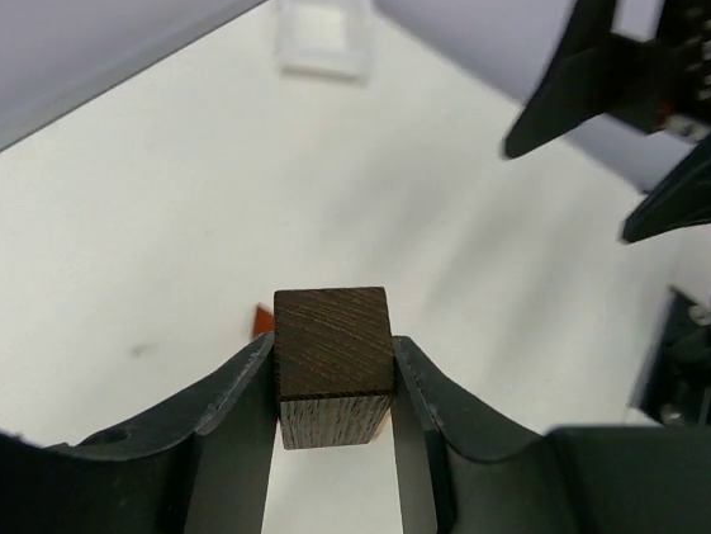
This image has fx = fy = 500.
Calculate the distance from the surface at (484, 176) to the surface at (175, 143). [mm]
383
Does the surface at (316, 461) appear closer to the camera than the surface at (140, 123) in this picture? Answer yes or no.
Yes.
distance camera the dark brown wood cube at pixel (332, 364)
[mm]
122
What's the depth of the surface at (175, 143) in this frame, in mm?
562
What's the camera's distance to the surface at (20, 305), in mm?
437
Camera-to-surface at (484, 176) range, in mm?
654
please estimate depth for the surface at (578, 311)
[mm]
586
